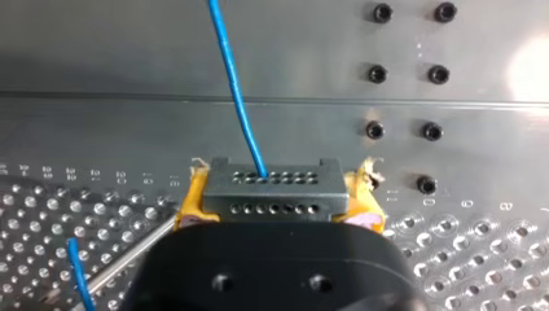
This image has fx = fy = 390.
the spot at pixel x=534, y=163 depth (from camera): 20.6 centimetres.
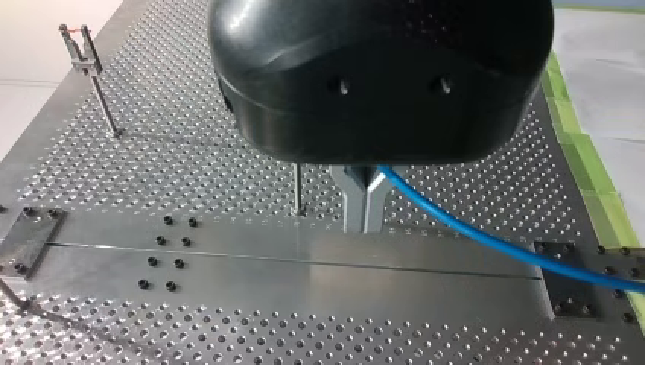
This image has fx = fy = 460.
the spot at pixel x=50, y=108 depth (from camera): 71.4 centimetres.
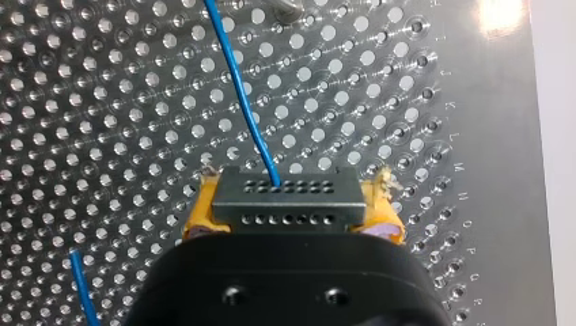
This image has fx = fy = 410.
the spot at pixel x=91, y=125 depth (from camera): 29.2 centimetres.
